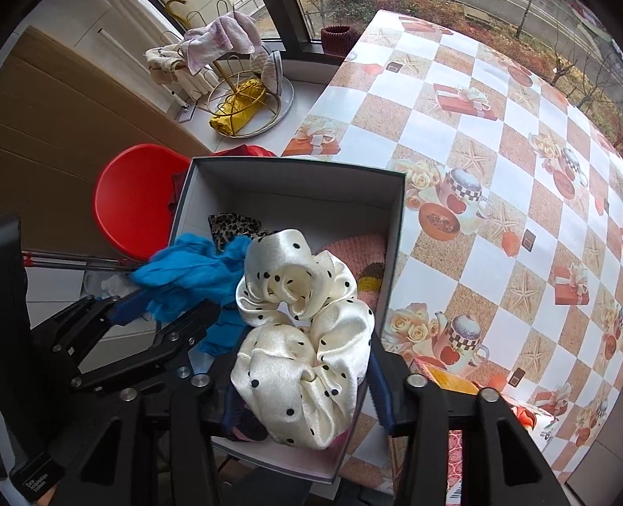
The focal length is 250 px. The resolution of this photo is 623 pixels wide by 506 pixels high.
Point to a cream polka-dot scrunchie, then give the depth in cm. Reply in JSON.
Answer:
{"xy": [302, 339], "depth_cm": 8.9}

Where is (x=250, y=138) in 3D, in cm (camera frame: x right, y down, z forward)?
(-25.6, -48.8, 97.3)

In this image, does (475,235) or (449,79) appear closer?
(475,235)

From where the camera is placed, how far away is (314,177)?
0.756 feet

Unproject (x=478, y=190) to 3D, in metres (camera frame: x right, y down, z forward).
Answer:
(0.205, -0.080, 0.256)

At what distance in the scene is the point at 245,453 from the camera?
7.22 inches

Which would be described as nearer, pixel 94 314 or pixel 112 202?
pixel 94 314

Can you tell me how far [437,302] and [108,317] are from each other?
0.31 meters

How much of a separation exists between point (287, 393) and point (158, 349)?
7.4cm

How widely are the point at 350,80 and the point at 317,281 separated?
34.2 cm

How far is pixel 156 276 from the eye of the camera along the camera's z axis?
0.432 ft

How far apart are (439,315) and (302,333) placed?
22.2 centimetres

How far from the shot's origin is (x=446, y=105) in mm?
273

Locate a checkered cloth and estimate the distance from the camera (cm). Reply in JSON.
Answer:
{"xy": [491, 151], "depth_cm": 25.6}

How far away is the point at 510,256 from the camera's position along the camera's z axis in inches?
9.42

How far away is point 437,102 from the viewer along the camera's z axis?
0.28m

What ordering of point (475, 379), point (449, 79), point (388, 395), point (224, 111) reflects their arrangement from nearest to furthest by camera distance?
point (388, 395) → point (475, 379) → point (449, 79) → point (224, 111)

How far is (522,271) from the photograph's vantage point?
0.23 meters

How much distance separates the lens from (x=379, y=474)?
22.7 cm
